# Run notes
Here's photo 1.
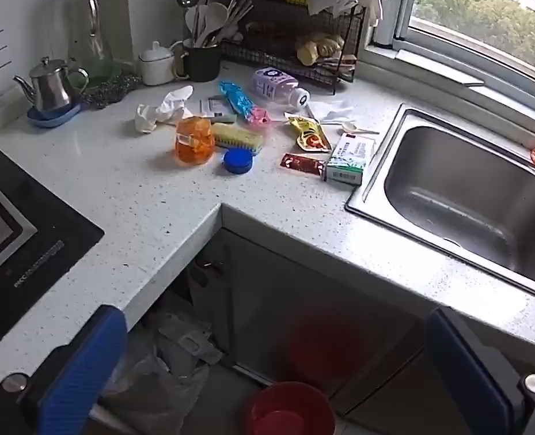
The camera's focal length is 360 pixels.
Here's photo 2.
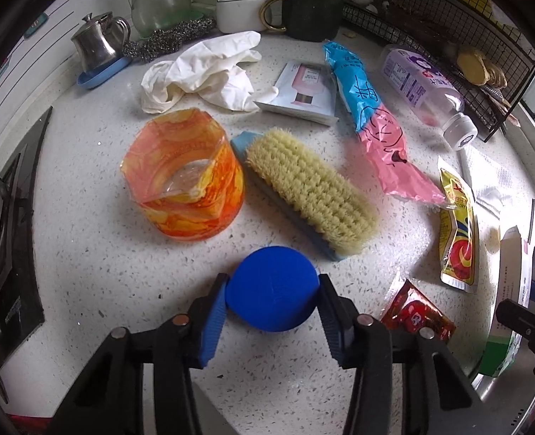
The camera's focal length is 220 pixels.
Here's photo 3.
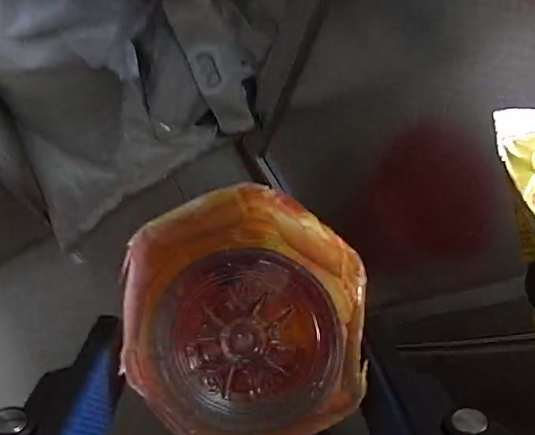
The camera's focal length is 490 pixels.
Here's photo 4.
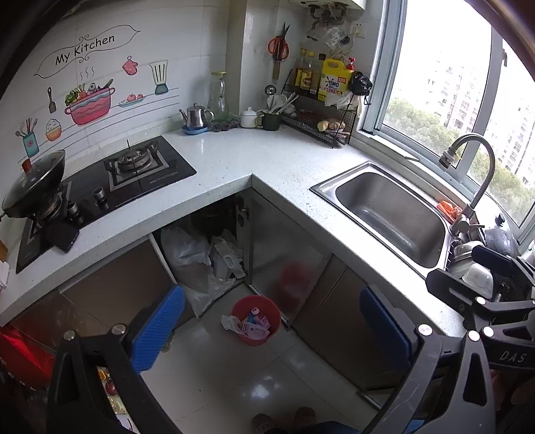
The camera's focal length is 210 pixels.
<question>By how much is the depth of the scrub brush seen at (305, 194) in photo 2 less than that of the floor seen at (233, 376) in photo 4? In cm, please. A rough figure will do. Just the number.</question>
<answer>68</answer>
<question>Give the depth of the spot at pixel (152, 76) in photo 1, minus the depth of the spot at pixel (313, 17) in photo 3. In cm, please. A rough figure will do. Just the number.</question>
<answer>24</answer>
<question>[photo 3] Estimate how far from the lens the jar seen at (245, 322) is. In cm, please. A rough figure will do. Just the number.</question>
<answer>9</answer>
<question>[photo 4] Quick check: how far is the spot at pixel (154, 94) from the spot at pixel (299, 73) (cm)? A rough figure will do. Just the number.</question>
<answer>68</answer>
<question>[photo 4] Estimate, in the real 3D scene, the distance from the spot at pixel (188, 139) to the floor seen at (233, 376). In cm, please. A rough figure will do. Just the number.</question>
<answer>112</answer>
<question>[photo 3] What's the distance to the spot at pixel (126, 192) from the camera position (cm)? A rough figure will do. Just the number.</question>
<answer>70</answer>
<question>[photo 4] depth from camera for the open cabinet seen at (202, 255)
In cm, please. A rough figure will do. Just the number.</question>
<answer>82</answer>
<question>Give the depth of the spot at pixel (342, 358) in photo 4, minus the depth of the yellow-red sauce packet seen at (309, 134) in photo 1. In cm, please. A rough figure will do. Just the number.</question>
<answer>10</answer>
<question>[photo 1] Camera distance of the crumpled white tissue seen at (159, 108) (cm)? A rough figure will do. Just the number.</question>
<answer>56</answer>
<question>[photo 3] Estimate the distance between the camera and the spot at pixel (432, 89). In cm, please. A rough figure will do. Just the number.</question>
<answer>37</answer>
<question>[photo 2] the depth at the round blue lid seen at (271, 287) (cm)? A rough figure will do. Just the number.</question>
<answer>10</answer>
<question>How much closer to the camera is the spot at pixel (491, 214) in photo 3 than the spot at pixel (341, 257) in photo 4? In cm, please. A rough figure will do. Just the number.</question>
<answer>8</answer>
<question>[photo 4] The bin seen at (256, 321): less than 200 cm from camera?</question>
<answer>yes</answer>
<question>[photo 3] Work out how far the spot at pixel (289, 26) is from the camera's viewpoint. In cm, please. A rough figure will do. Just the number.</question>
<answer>50</answer>
